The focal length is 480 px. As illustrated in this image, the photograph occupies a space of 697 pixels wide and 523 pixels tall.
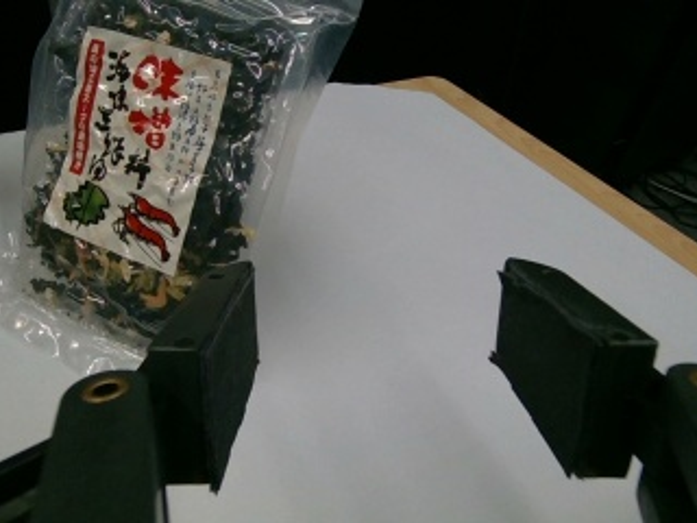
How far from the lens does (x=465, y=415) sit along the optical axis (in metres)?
0.280

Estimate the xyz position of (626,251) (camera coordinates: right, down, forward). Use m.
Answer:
(0.235, -0.008, 0.404)

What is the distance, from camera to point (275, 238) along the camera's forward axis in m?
0.375

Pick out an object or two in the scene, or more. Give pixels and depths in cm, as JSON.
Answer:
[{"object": "bag", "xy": [166, 162], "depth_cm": 25.4}]

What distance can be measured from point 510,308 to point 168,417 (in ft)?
0.219

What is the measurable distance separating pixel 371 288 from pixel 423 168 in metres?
0.178

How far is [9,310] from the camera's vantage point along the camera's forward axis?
0.305 meters

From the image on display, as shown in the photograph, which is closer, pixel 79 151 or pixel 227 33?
pixel 227 33

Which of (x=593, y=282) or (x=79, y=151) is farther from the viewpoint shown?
(x=593, y=282)

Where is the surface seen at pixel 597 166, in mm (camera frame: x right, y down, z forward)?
(805, -306, 1539)

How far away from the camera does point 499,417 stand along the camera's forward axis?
0.919 ft

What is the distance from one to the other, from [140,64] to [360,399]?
0.733 feet

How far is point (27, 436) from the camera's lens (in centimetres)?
24.8

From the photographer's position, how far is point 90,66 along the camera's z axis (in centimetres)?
25.6

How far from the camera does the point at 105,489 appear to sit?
0.156 ft

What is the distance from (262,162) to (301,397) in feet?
0.448

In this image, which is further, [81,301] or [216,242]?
[81,301]

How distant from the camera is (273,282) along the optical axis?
34.2 centimetres
